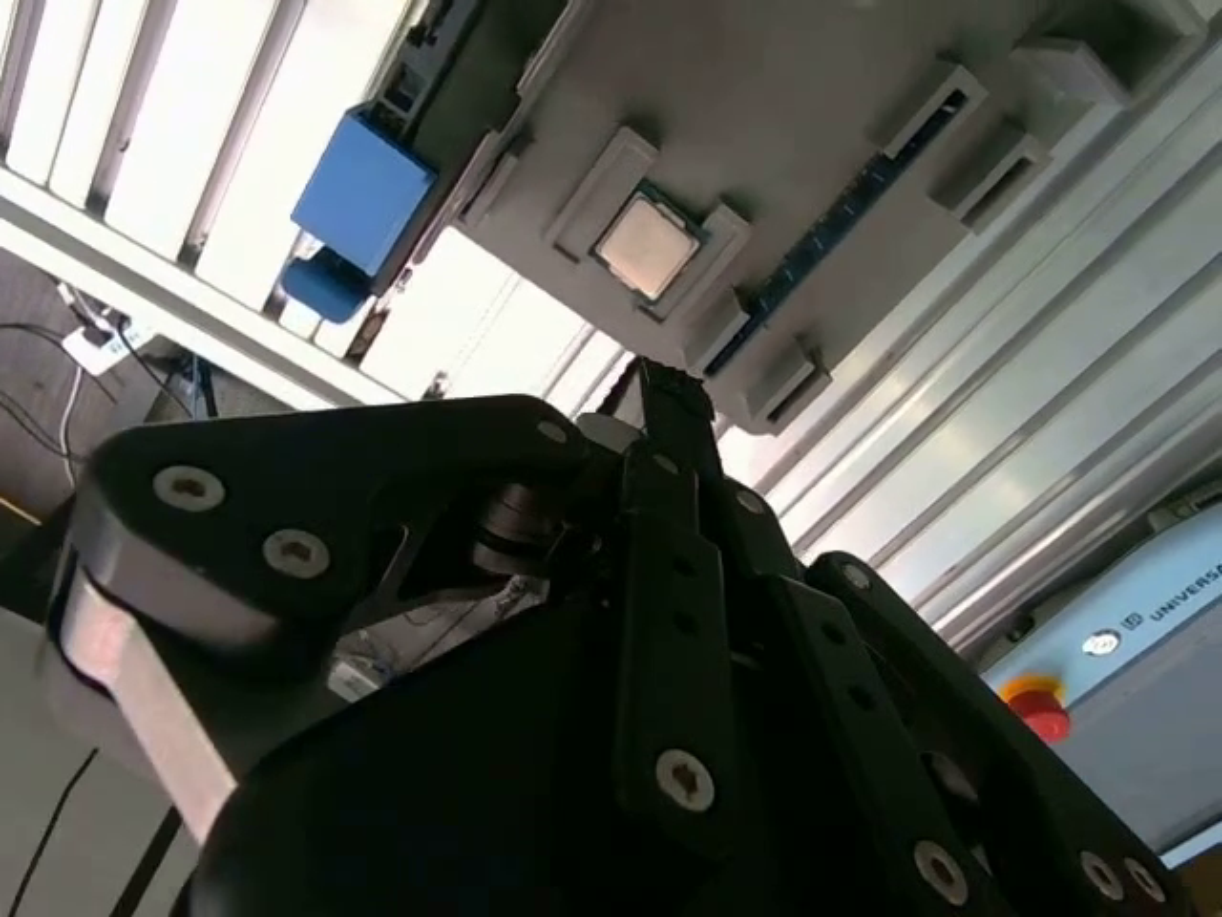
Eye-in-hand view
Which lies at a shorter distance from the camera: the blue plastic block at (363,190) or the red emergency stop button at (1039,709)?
The blue plastic block.
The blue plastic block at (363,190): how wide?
0.8 inches.
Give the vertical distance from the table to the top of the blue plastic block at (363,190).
6.4 inches.
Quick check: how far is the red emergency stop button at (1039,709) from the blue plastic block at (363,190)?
15.7 inches.
